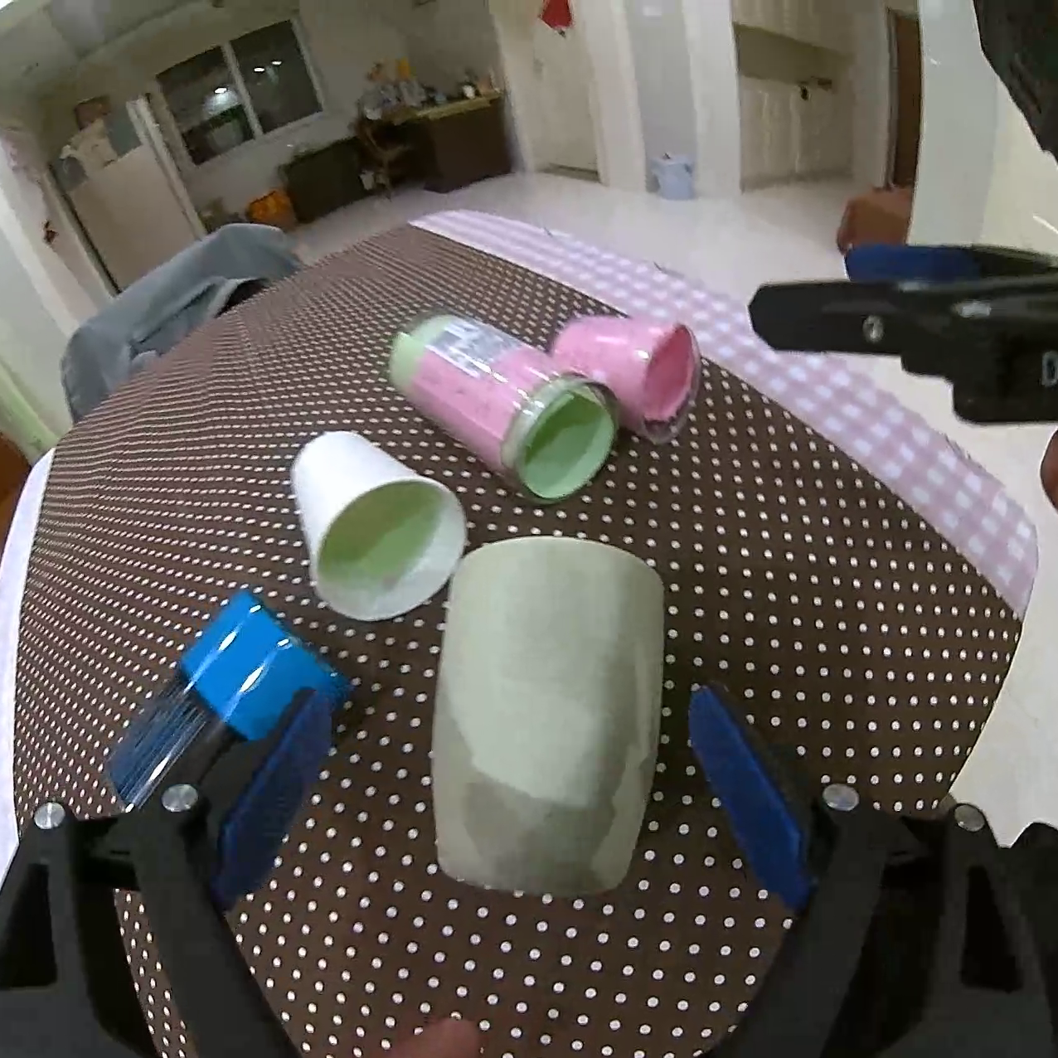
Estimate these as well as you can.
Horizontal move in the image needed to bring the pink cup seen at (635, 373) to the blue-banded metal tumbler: left.
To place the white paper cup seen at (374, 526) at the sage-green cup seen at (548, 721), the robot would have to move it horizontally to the right in the image.
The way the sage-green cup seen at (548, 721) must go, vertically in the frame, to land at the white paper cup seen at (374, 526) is up.
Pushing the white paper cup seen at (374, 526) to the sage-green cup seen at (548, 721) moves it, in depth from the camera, closer
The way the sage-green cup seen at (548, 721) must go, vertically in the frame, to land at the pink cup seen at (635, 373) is up.
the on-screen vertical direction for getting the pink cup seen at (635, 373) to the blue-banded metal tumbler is down
